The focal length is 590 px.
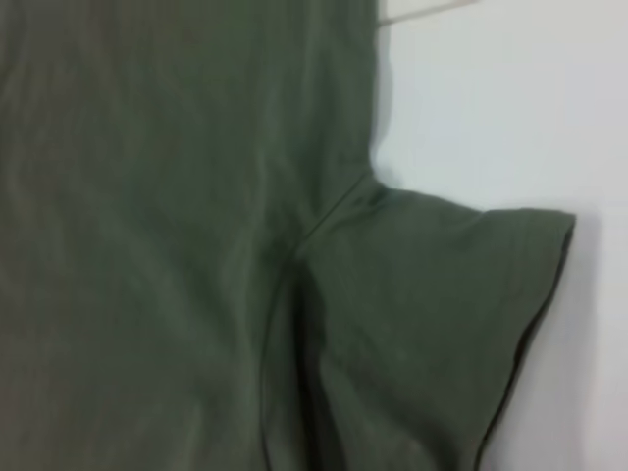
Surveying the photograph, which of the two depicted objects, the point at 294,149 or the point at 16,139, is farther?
the point at 16,139

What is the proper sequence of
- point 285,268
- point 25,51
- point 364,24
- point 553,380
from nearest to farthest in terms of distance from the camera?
point 553,380, point 285,268, point 364,24, point 25,51

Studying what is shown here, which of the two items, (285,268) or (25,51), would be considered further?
(25,51)

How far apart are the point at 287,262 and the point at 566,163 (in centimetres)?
12.3

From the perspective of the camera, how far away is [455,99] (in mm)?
273

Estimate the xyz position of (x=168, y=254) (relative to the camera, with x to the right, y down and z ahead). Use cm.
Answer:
(-7.4, 0.9, 29.0)

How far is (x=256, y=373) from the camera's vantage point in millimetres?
241

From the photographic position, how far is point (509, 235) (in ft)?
0.777

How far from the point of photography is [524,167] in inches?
9.74

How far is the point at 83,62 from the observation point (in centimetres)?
37.6

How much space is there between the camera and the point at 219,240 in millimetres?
284

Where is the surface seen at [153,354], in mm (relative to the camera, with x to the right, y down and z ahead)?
(-75, 53, 269)

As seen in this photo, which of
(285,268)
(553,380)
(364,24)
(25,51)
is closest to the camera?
(553,380)

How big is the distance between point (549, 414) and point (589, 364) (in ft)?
0.073

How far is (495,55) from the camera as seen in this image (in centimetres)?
27.5

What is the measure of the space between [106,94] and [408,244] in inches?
8.49

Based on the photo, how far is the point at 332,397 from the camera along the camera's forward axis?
23.3cm

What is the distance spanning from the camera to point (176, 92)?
1.109 feet

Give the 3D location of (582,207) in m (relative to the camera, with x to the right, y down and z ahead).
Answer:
(0.102, -0.011, 0.233)

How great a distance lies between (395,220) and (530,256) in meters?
0.057

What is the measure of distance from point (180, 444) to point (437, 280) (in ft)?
0.411

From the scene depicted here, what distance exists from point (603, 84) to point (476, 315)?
0.371 feet

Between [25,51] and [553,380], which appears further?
[25,51]
